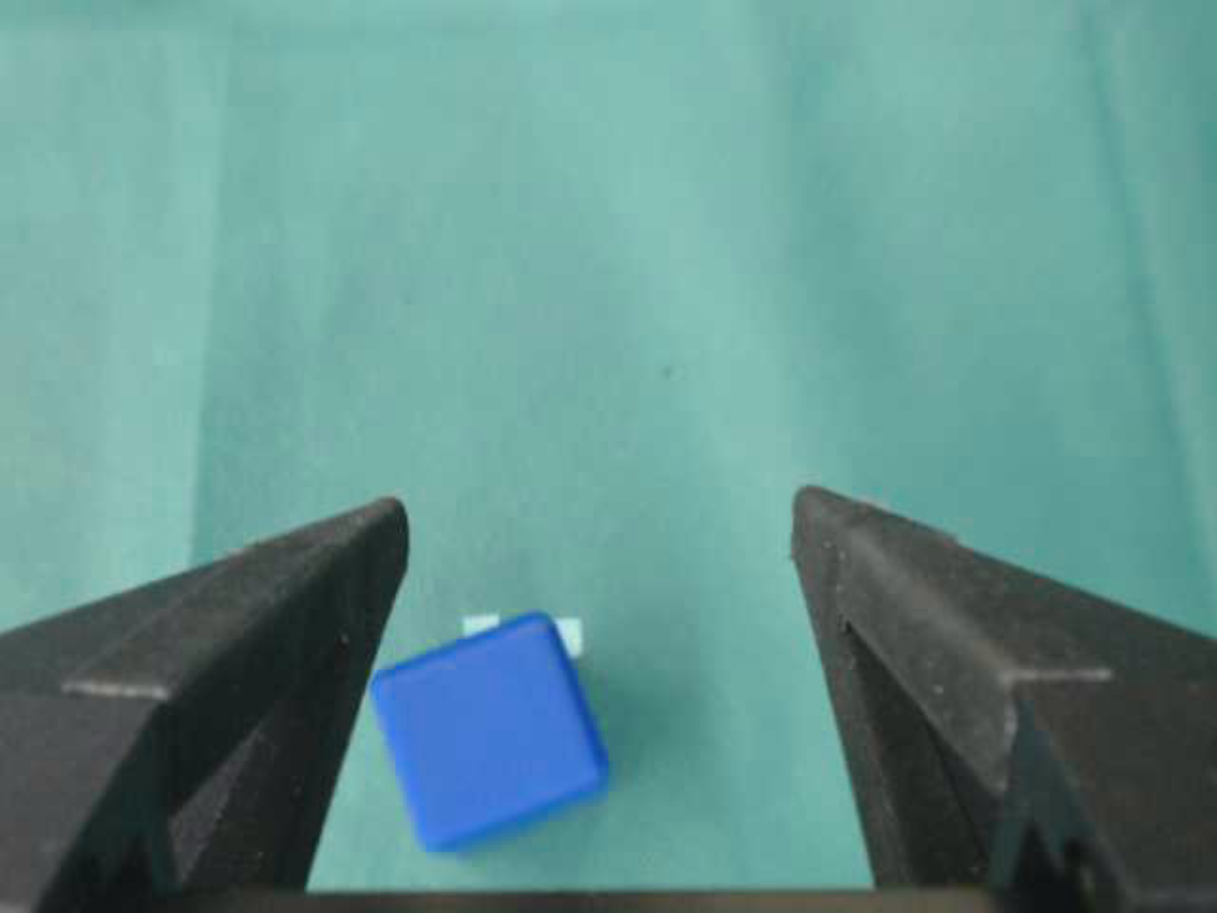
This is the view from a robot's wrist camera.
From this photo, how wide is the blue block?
Approximately 3.9 centimetres.
